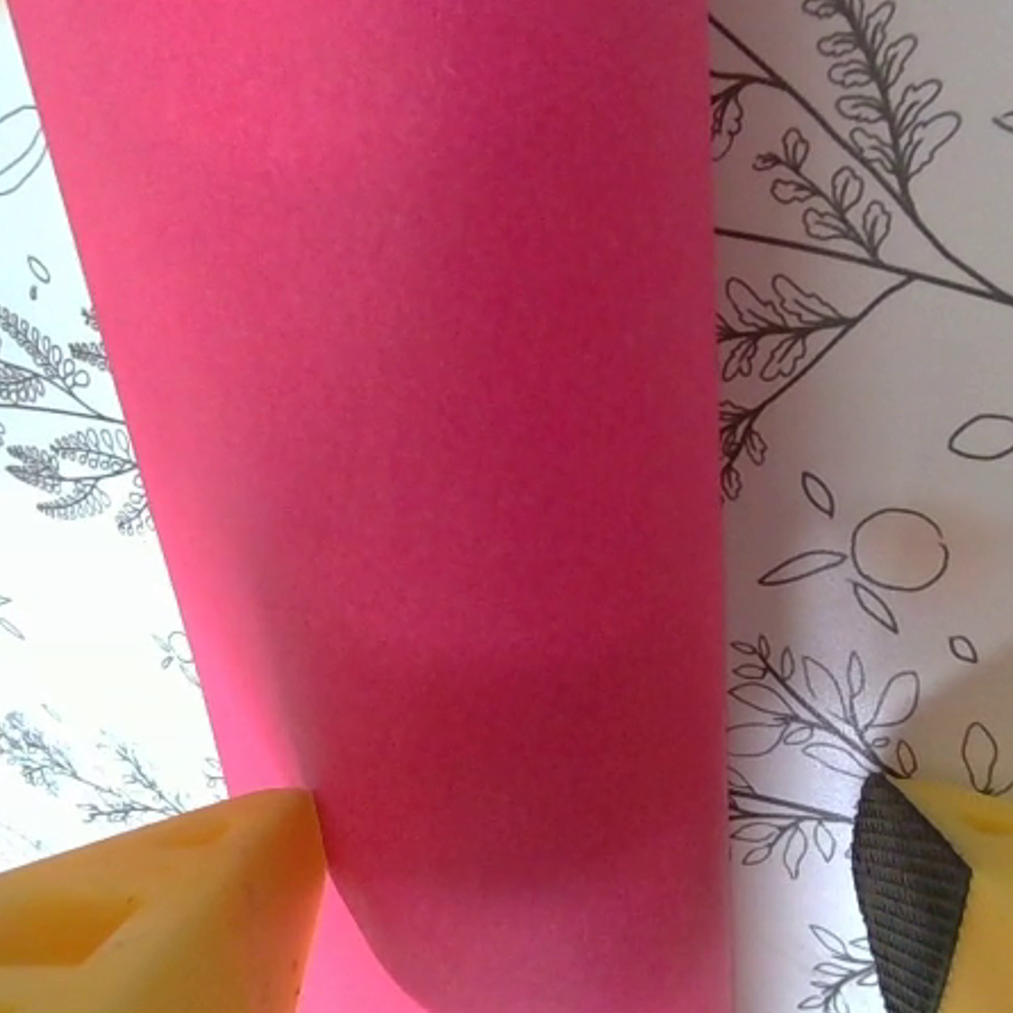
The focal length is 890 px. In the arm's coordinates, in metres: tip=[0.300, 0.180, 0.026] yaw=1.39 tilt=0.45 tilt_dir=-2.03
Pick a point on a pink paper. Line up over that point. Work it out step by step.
Pink paper: pixel (387, 180)
Spot straight below the gripper: (594, 823)
Error right in the picture: about -0.010 m
Error up in the picture: about 0.064 m
Picture right, in the arm's axes = (cos(yaw), sin(yaw)) = (cos(1.39), sin(1.39)) = (0.180, 0.984)
Picture up, in the arm's axes = (-sin(yaw), cos(yaw)) = (-0.984, 0.180)
Move = error right * picture right + error up * picture up = -0.010 * (0.180, 0.984) + 0.064 * (-0.984, 0.180) = (-0.065, 0.002) m
New position = tip + move = (0.300, 0.180) + (-0.065, 0.002) = (0.235, 0.182) m
Length of the move = sqrt((-0.065)^2 + 0.002^2) = 0.065 m
Lined up before the move (within 0.02 m)? 0.065 >= 0.02, so no
